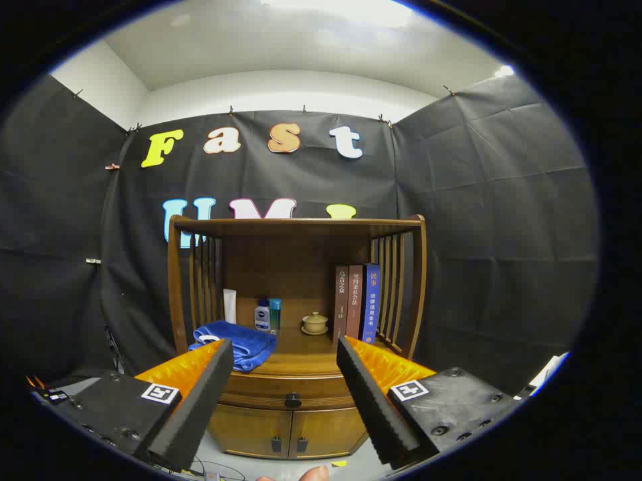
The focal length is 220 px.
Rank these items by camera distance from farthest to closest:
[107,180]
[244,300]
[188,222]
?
1. [107,180]
2. [244,300]
3. [188,222]

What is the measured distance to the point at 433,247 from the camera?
1004 mm

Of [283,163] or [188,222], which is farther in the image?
[283,163]

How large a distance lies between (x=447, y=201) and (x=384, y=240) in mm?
579

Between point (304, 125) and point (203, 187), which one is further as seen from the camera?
point (304, 125)

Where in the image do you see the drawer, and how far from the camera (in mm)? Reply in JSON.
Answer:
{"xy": [291, 393], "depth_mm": 368}

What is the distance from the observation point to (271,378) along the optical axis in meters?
0.370

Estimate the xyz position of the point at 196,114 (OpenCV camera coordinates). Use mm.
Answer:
(-855, -1100, 1166)

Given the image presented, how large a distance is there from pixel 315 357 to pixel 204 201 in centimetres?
101.4

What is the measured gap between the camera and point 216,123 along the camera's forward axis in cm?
112.2

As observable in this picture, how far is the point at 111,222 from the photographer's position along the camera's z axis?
0.858 m

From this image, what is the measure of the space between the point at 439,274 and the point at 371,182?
27.24 inches

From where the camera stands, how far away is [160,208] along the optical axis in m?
0.976

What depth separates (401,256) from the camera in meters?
0.547

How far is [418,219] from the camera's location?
1.491 ft

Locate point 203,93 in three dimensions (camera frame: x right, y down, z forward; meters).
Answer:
(-0.904, -1.464, 1.239)

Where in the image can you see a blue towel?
(237, 341)

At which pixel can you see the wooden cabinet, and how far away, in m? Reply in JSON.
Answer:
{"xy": [293, 293], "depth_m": 0.736}

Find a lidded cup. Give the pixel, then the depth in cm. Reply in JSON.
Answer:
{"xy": [315, 324], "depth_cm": 64.1}

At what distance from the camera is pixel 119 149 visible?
35.69 inches

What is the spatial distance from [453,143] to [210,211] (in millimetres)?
1382

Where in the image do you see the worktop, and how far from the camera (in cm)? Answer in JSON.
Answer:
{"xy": [301, 355], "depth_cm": 49.6}
